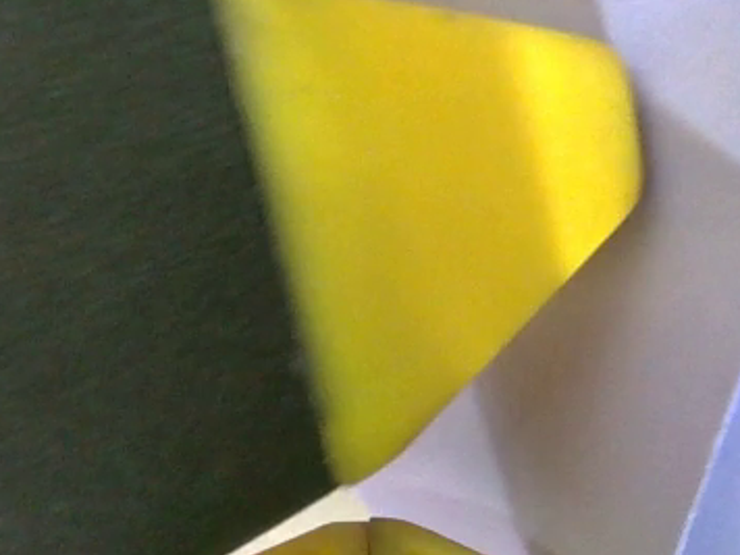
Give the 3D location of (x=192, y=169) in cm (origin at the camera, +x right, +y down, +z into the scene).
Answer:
(-1.1, -0.7, 5.0)

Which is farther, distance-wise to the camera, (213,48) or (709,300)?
(709,300)

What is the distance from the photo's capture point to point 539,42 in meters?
0.06

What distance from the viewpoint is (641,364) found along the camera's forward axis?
0.08m

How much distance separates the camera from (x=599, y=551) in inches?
3.77

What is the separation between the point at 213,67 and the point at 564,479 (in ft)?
0.22

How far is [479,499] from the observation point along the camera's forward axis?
108mm

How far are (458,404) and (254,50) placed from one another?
6.6cm

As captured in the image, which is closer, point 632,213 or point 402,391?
point 402,391

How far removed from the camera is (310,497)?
0.187 ft

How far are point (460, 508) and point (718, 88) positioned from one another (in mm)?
65

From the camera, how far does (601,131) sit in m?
0.07

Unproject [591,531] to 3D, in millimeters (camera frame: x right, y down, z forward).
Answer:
(26, 30, 95)

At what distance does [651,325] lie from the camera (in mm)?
82

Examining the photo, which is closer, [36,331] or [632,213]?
[36,331]

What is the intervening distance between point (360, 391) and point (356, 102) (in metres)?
0.02

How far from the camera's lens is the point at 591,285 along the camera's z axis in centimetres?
8.5

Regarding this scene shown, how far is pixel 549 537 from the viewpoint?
0.329 ft

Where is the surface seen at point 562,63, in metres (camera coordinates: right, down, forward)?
(0.015, -0.017, 0.065)

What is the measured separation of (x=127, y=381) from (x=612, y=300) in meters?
0.05

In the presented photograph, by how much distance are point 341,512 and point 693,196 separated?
0.08m
